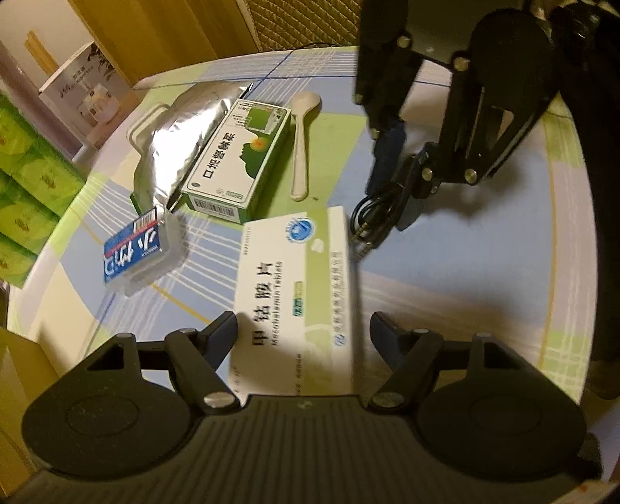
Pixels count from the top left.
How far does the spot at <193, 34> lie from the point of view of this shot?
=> 59.6 cm
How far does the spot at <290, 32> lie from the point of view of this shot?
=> 65.9 cm
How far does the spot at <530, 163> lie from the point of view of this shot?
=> 16.4 cm
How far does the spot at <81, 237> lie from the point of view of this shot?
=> 29.2 cm
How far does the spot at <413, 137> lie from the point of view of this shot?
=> 20.9 cm
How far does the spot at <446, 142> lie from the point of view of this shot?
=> 11.8 cm
